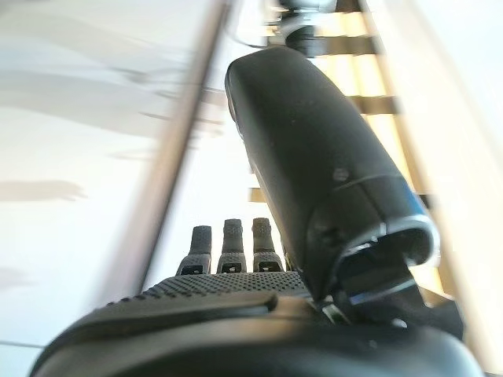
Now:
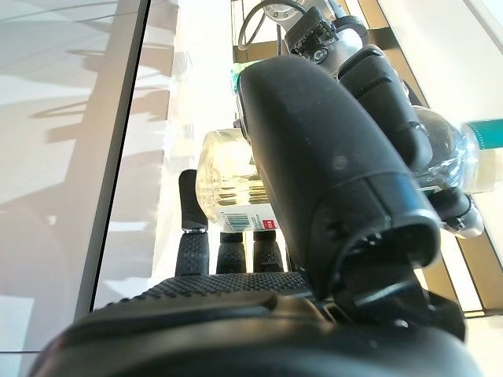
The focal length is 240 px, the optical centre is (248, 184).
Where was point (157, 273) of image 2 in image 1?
hidden
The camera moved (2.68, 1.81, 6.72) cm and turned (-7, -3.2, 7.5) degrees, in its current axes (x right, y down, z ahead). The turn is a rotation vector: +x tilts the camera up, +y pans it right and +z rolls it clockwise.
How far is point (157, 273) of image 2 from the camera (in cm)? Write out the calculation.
Match in image 1: hidden, so can't triangulate
Depth by eye ≈ 18.4 cm
